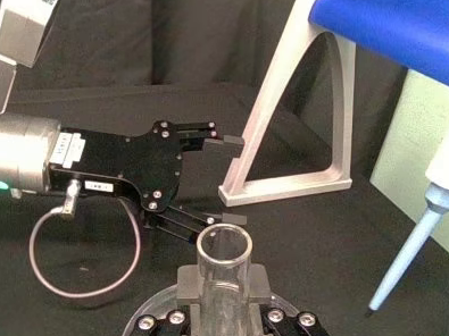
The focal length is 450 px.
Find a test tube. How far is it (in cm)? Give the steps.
Position in the image: (223, 243)
Opposite edges: (200, 296), (248, 296)
Size in the image = 248 - 200 = 48 px
Real size ≈ 1.5 cm
Depth = focal length × real size / size in the image = 450 × 1.5 / 48 = 14.1 cm
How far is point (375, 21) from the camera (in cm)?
34.4
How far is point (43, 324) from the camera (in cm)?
34.3
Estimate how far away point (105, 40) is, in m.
0.740
